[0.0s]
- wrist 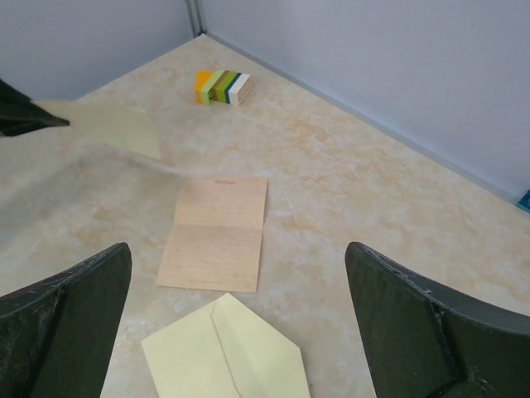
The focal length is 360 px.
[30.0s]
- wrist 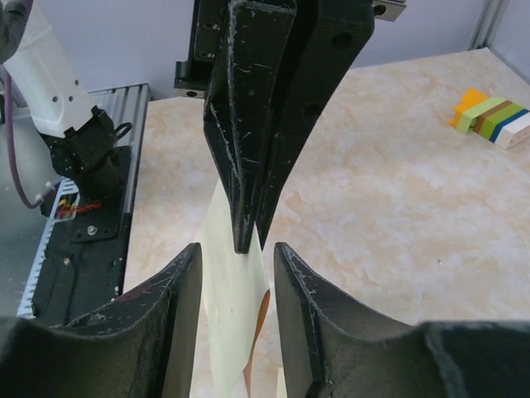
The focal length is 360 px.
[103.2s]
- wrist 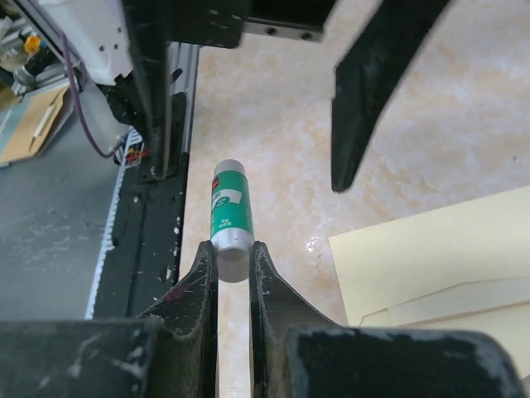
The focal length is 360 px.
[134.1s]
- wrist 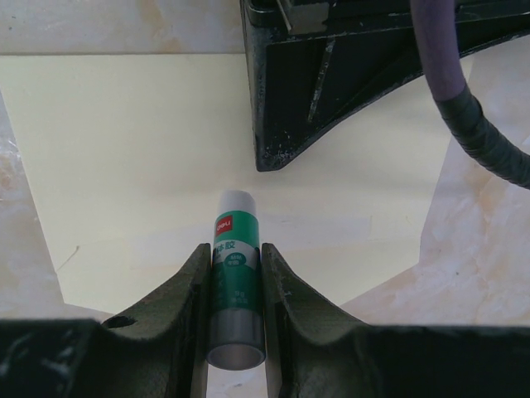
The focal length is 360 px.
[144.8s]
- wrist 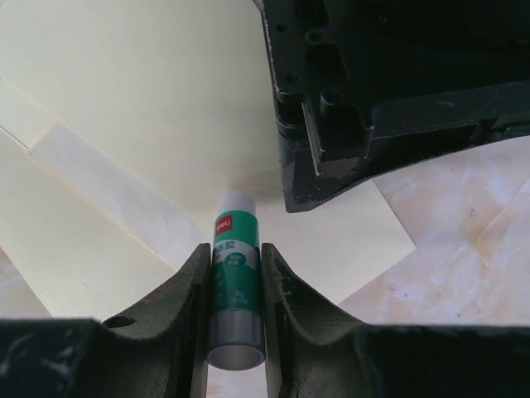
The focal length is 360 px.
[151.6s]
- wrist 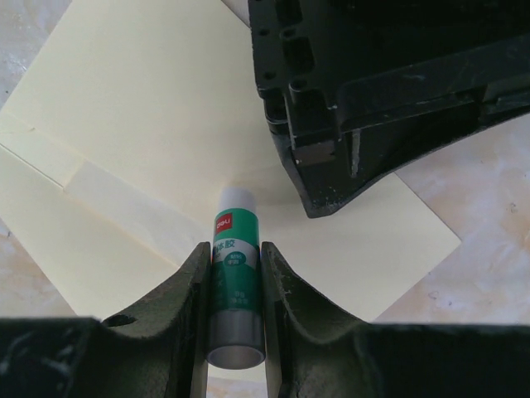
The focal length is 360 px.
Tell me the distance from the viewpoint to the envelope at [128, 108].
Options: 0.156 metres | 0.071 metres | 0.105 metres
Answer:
0.156 metres
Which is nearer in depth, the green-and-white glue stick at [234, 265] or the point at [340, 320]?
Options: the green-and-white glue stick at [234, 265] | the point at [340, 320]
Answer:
the point at [340, 320]
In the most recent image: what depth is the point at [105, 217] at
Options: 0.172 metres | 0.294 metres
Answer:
0.172 metres
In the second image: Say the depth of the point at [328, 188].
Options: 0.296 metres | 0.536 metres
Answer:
0.536 metres
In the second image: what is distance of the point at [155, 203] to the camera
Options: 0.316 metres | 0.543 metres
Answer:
0.543 metres
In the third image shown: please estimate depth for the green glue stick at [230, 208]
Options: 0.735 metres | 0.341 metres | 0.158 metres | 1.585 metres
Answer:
0.158 metres
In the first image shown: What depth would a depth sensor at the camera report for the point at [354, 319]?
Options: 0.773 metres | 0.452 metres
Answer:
0.452 metres
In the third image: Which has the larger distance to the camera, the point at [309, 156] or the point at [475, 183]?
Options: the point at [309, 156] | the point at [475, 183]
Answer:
the point at [309, 156]
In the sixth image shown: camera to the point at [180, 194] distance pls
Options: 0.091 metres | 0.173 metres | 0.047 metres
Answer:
0.173 metres
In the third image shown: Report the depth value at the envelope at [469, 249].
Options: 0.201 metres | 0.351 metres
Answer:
0.351 metres
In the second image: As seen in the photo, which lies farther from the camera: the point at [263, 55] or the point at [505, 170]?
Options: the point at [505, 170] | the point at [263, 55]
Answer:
the point at [505, 170]
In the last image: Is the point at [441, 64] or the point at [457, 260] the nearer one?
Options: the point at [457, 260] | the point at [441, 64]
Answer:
the point at [441, 64]
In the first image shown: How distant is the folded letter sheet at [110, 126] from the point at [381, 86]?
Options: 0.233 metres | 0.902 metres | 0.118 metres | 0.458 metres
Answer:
0.458 metres
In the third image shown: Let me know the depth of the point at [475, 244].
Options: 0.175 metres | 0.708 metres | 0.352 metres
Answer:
0.352 metres
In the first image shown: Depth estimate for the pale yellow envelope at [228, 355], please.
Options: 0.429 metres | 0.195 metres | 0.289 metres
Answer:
0.429 metres
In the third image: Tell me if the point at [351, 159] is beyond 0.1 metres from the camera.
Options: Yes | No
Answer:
Yes
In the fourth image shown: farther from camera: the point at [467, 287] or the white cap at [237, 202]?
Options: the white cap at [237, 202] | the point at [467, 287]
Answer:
the point at [467, 287]
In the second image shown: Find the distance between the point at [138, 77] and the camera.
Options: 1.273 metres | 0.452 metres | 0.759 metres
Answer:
0.759 metres
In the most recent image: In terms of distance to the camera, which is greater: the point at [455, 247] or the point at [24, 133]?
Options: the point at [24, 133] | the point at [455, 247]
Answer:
the point at [455, 247]
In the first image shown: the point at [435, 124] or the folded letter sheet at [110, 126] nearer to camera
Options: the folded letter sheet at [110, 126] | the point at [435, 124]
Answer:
the folded letter sheet at [110, 126]
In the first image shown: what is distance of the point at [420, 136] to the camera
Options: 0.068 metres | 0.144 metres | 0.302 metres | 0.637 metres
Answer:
0.637 metres
